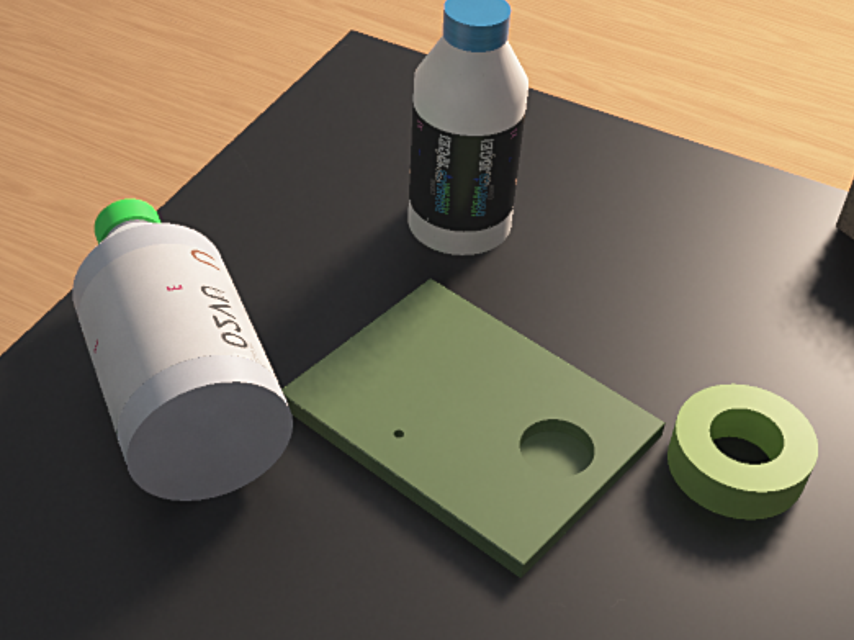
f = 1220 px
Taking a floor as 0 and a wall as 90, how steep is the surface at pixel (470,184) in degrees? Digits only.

90

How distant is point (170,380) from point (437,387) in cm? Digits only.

13.0

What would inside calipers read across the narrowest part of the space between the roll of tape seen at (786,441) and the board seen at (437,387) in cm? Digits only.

0.4

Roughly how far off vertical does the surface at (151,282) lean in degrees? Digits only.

83

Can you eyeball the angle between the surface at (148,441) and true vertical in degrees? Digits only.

0

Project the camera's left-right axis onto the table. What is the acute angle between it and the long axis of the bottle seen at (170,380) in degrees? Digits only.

67

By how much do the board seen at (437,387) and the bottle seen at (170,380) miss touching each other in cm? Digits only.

1.3

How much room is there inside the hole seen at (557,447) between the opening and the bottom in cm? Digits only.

0.8

